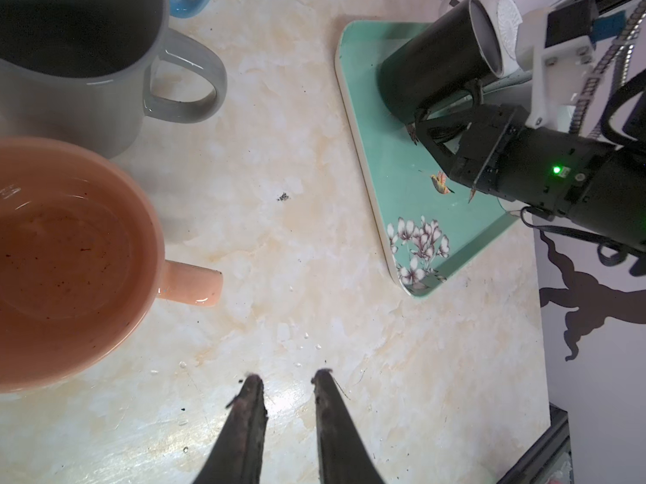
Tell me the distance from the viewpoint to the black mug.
29.5 cm

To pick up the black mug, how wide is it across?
7.6 cm

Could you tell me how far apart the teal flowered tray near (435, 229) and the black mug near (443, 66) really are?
18.8 cm

